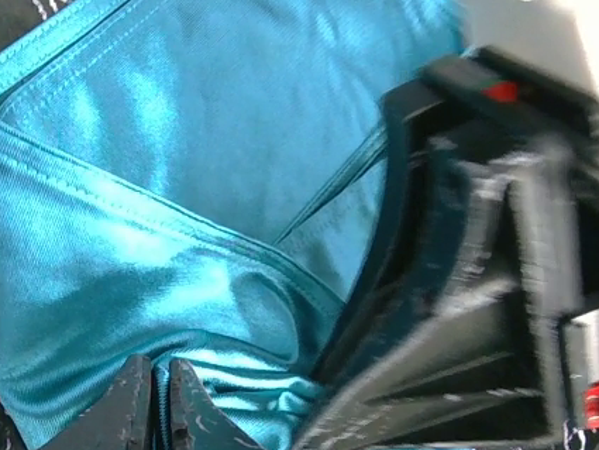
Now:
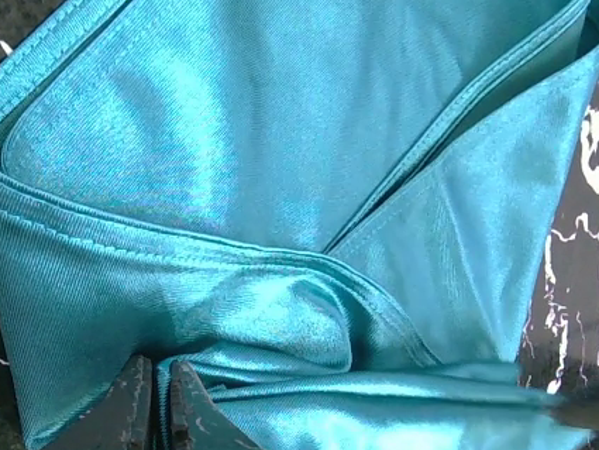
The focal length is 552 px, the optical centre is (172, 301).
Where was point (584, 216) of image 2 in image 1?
hidden
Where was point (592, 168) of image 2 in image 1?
hidden
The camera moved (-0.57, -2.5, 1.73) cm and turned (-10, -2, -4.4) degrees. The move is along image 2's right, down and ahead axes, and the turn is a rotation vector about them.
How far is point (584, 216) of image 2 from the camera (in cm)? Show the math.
Same point in image 1: hidden, so can't triangulate
Estimated depth ≈ 26.1 cm
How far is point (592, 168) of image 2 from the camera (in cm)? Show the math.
Same point in image 1: hidden, so can't triangulate
Estimated depth ≈ 25.7 cm
